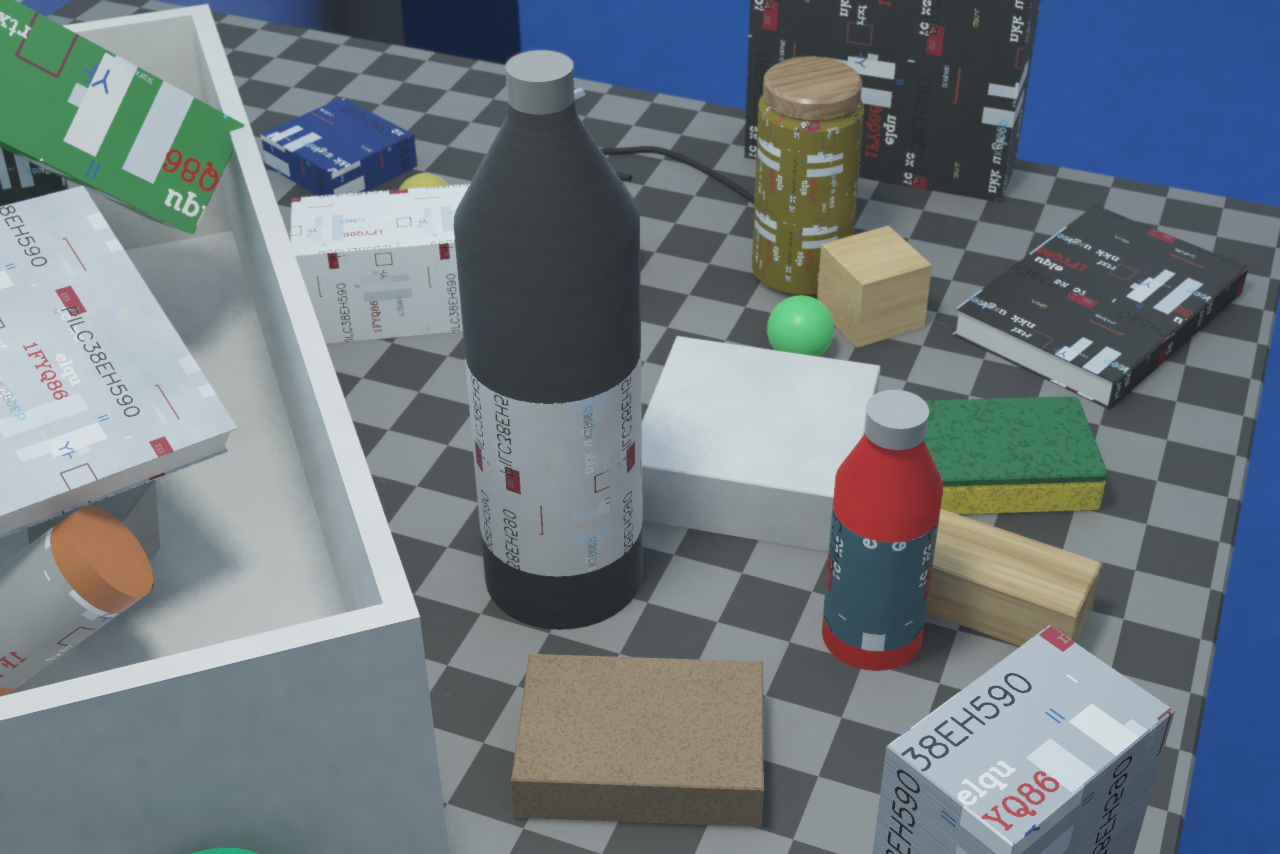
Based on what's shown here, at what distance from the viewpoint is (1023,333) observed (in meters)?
1.08

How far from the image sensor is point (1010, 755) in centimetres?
63.7

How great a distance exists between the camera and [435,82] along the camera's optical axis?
1.40 m

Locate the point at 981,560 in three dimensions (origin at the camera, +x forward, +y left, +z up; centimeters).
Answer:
(90.1, -18.1, -7.1)

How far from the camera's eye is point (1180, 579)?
94.0 centimetres

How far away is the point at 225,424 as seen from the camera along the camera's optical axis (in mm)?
860

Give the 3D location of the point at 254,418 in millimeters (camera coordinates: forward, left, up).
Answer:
(1051, 239, 5)

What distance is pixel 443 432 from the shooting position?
1044 mm

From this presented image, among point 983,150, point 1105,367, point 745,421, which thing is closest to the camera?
point 745,421

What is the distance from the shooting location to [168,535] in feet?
3.18

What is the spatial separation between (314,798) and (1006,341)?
565 millimetres

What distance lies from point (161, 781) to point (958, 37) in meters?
0.76

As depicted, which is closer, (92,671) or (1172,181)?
(92,671)

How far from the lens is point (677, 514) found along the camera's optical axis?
3.181ft

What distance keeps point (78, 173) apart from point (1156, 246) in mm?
700

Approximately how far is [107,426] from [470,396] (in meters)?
0.18

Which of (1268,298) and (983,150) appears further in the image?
(983,150)

